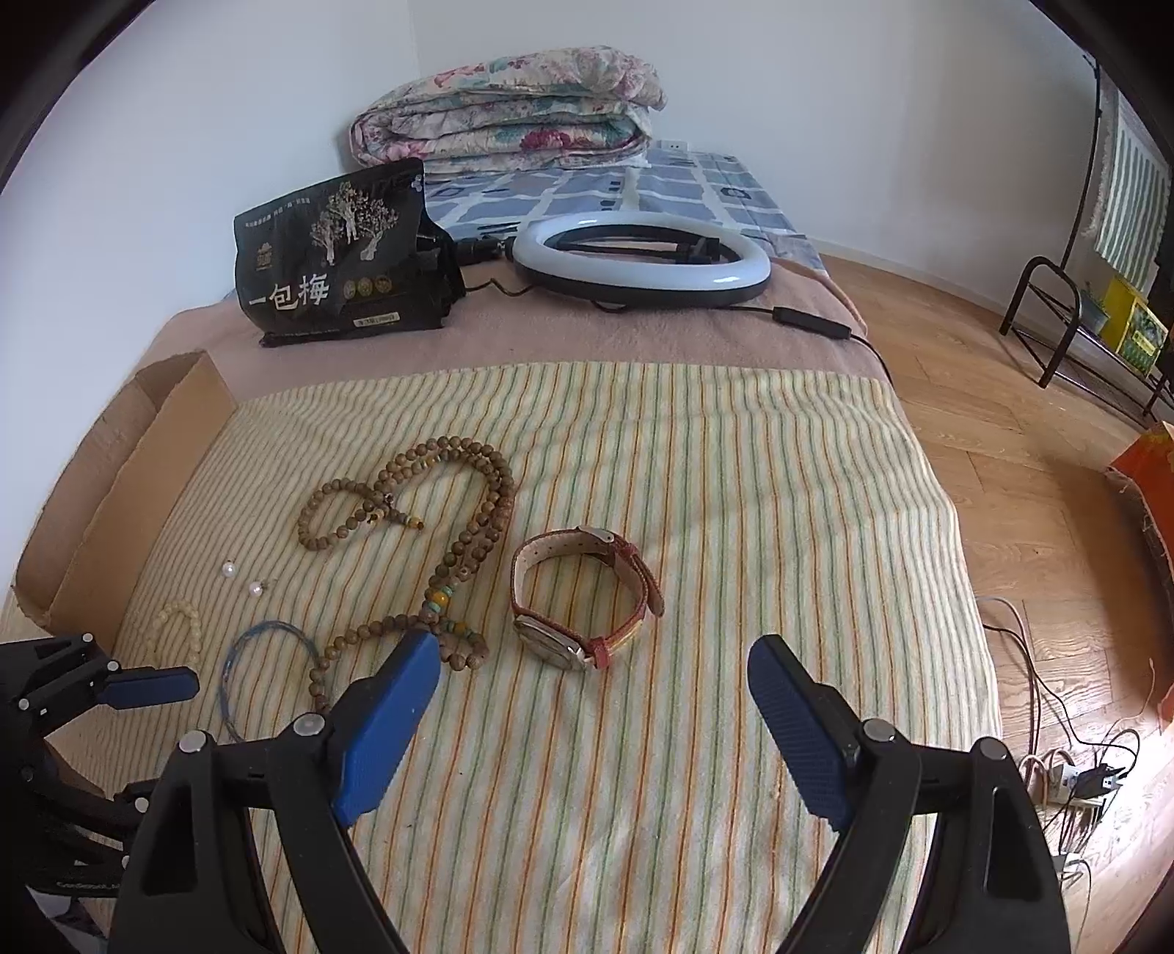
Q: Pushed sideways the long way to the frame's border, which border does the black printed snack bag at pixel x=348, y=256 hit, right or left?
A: right
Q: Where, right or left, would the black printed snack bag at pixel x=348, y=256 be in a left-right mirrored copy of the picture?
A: right
